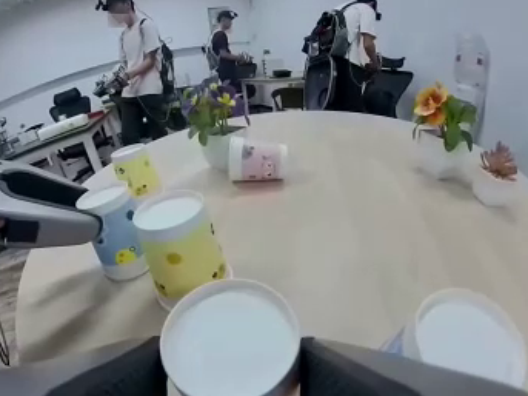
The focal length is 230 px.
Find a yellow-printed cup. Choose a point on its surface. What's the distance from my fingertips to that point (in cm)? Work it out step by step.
Where the fingertips would meet: pixel (218, 336), depth ~ 10.7 cm
Yellow-printed cup: pixel (176, 233), depth ~ 14.6 cm
Forward = object depth - fingertip depth = 14.6 - 10.7 = 3.9 cm
Right of the fingertips ~ -2.9 cm
Down from the fingertips ~ -4.8 cm
Total distance = sqrt(forward**2 + right**2 + down**2) = sqrt(3.9**2 + (-2.9)**2 + (-4.8)**2) = 6.8 cm
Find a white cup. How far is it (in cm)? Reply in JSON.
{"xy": [231, 338], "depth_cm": 8.1}
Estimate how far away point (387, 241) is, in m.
0.221
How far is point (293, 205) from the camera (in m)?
0.297
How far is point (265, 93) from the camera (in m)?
4.308
